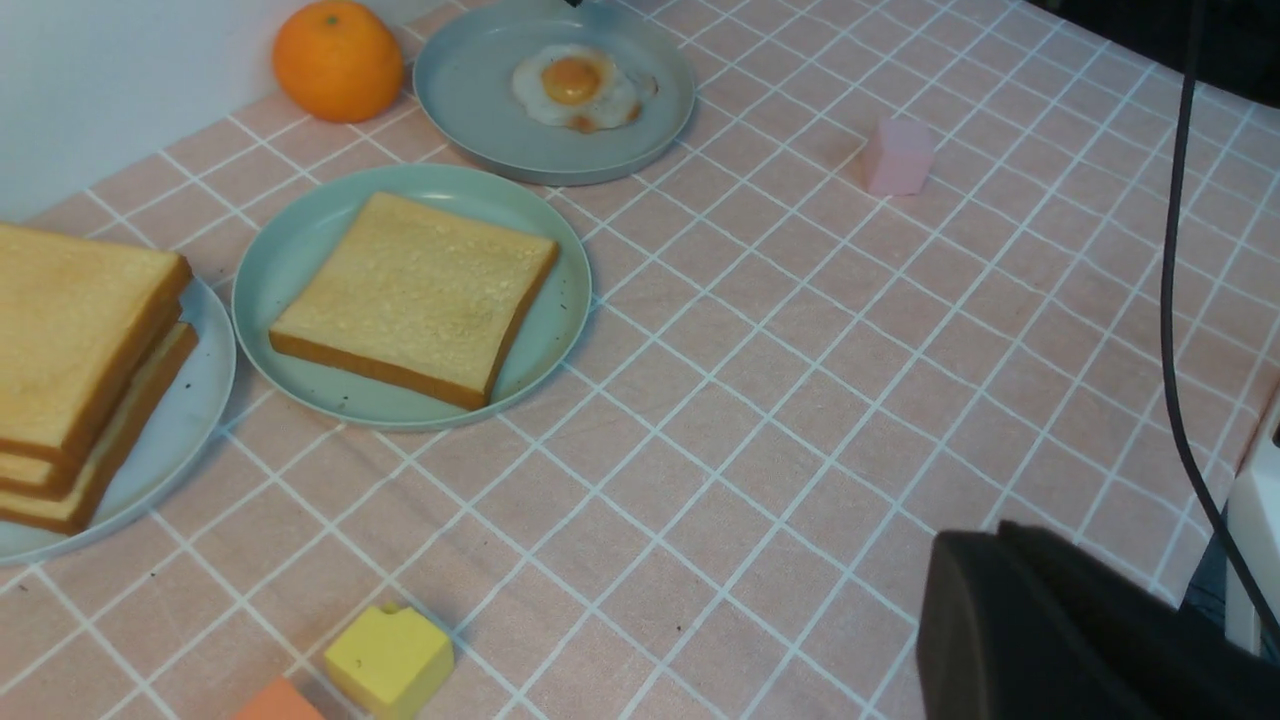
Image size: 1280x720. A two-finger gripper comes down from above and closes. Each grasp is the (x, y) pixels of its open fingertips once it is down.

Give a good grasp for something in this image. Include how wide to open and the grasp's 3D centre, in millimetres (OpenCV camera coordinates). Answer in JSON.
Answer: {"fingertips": [[857, 140], [916, 205]], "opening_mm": 68, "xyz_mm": [160, -133, 601]}

